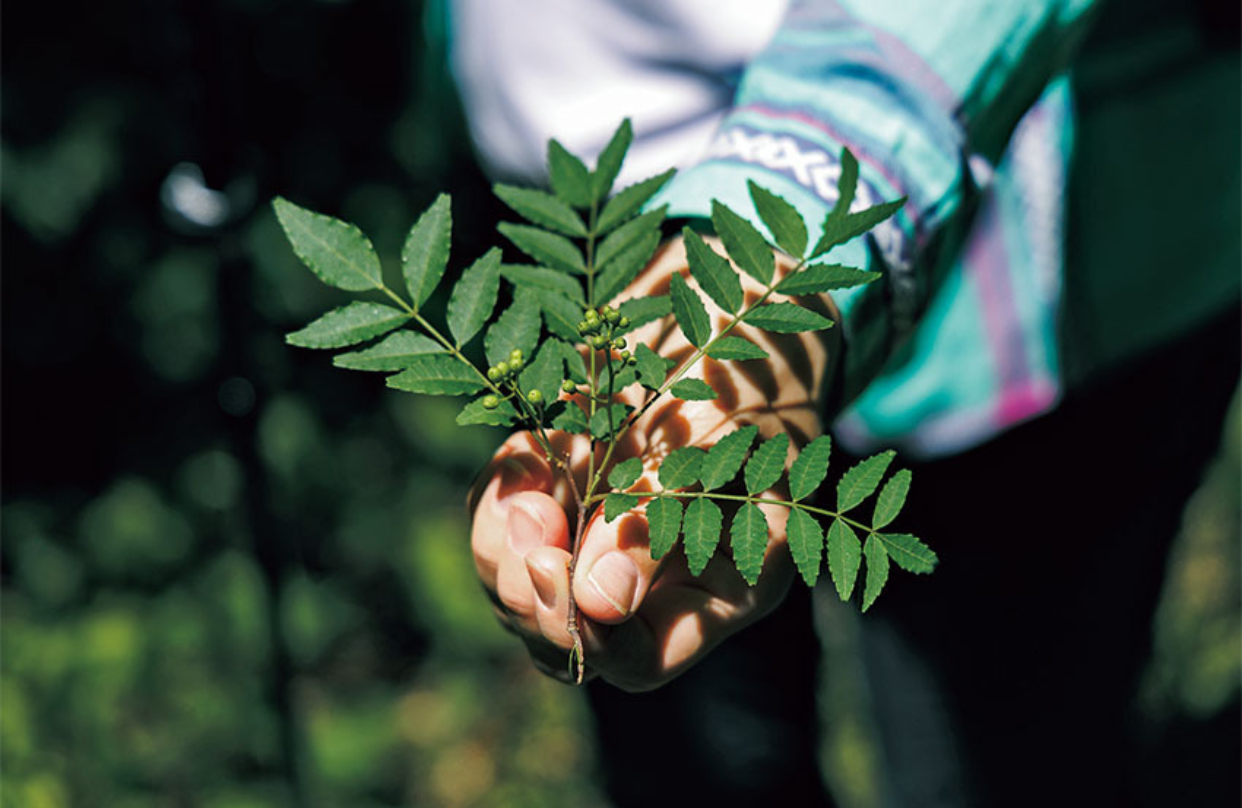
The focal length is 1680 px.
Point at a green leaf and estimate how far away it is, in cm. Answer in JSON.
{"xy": [348, 326], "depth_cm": 40.8}
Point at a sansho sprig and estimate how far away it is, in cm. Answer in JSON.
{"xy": [593, 360], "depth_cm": 41.6}
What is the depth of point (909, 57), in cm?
48.6
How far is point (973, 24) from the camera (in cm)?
48.9
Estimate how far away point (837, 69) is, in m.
0.480
